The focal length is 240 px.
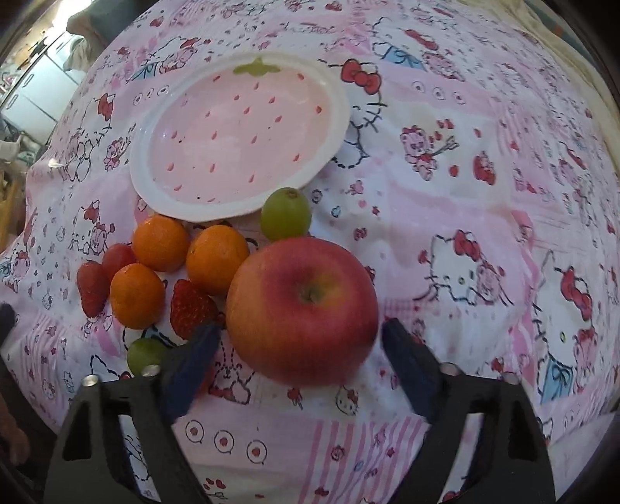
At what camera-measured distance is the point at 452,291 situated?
129 mm

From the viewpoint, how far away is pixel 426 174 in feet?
0.52

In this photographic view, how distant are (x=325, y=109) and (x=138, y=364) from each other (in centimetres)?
24.2

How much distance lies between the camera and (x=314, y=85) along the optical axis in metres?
0.18

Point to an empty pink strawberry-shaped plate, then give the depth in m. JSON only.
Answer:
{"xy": [341, 116], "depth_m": 0.164}

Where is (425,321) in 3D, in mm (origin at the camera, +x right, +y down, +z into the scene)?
(76, 38, 128)

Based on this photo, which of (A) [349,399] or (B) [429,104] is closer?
(A) [349,399]

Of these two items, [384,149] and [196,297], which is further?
[384,149]

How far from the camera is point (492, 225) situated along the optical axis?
0.14m

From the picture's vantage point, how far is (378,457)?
0.11m

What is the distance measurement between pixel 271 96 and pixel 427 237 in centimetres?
19.2

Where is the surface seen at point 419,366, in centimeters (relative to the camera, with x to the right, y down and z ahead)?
(4.3, 4.0, 7.3)

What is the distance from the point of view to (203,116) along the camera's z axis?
19.9 cm

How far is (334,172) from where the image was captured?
0.17 m

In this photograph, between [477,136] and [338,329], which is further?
[477,136]

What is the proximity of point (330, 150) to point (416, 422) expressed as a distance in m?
0.20

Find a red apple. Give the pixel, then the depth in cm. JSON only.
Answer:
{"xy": [302, 310], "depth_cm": 9.3}

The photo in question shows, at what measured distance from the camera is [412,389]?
74 mm
